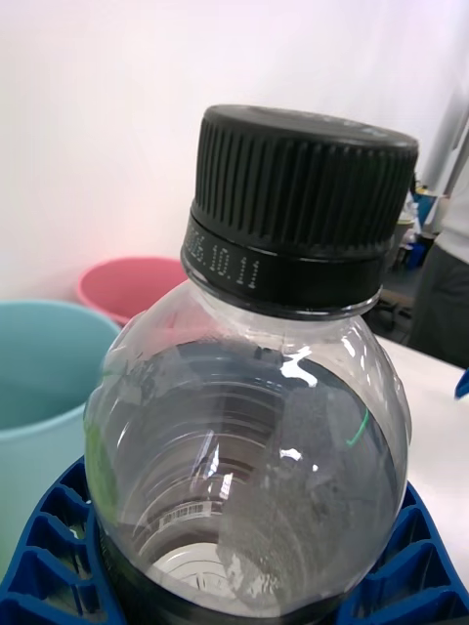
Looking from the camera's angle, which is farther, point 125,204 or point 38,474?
point 125,204

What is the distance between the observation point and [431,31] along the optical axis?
147.6 cm

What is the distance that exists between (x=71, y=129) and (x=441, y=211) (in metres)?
2.37

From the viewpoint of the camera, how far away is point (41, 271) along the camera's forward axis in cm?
41.2

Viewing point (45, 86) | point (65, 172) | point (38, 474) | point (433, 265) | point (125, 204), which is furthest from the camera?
point (433, 265)

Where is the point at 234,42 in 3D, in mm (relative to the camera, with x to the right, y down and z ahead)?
(3, -390, 545)

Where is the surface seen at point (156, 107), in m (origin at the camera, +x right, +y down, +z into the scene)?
(-0.094, -0.254, 0.468)

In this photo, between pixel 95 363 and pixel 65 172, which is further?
pixel 65 172

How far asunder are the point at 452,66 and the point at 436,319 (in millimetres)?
1893

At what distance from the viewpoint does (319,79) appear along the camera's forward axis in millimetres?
814

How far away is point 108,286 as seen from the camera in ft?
1.48

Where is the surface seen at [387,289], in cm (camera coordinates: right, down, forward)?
(58.0, -9.5, 144.1)

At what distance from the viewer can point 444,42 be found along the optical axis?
1.71 meters

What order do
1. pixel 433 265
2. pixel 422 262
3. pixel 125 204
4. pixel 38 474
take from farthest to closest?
pixel 422 262, pixel 433 265, pixel 125 204, pixel 38 474

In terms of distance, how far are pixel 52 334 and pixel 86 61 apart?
10.56 inches

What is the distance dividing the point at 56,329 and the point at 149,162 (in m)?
0.26

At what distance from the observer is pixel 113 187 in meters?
0.46

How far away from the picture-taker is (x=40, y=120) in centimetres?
35.5

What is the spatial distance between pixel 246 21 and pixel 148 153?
10.47 inches

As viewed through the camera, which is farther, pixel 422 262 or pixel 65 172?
pixel 422 262

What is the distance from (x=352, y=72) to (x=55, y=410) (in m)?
1.02

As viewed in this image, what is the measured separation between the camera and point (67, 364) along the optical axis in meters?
0.36

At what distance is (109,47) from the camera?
0.39 meters
